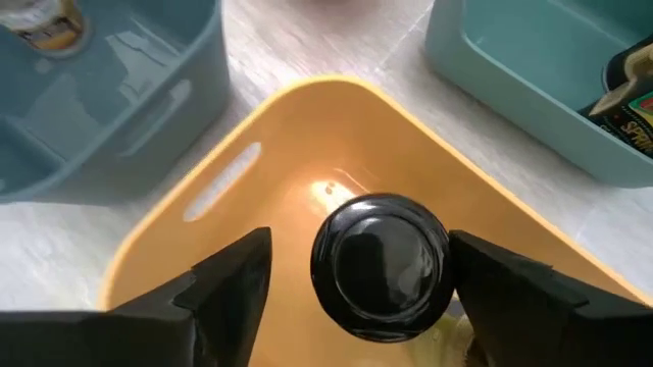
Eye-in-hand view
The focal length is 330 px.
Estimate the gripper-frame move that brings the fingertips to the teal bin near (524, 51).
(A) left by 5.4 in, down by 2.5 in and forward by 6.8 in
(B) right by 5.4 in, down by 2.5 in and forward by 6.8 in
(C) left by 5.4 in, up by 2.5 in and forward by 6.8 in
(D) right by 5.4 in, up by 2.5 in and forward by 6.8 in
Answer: (D)
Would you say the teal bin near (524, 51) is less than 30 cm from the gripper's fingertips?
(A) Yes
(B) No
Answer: (A)
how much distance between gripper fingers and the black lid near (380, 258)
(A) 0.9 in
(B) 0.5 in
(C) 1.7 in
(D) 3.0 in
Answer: (B)
